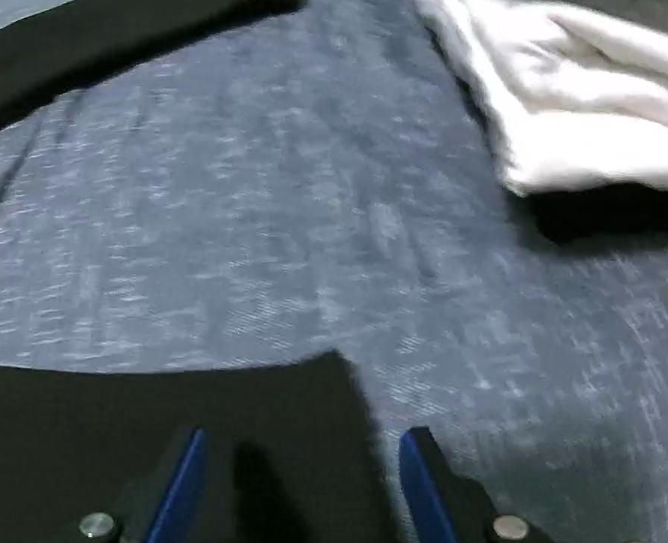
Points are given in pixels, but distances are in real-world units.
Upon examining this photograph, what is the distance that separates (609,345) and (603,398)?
0.022 metres

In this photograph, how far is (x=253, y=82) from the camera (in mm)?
257

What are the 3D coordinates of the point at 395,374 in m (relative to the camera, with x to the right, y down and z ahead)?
(0.021, 0.035, 0.155)

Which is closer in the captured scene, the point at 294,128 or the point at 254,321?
the point at 254,321

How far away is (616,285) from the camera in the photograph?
16.8 centimetres

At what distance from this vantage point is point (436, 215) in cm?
19.4

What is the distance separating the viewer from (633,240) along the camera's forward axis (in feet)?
0.590

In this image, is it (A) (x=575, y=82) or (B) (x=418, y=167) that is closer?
(A) (x=575, y=82)

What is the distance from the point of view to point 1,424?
14.0 centimetres

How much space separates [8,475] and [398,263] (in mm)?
173

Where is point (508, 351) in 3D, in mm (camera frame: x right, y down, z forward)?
(62, 27, 155)

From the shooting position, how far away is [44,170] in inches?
9.21

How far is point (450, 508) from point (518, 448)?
2.76 inches

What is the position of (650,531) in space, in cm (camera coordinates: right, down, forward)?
(11.2, 8.4, 11.3)

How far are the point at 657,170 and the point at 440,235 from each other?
0.302 ft

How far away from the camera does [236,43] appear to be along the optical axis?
282 mm

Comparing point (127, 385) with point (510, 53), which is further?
point (127, 385)

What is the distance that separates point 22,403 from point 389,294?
0.151 metres

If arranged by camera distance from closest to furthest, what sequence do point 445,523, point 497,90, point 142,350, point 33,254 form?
point 445,523
point 497,90
point 142,350
point 33,254

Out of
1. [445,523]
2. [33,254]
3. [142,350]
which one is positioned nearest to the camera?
[445,523]

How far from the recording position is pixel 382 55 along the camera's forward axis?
0.263 m

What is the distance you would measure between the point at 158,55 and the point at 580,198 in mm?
276

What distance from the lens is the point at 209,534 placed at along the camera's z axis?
0.118m
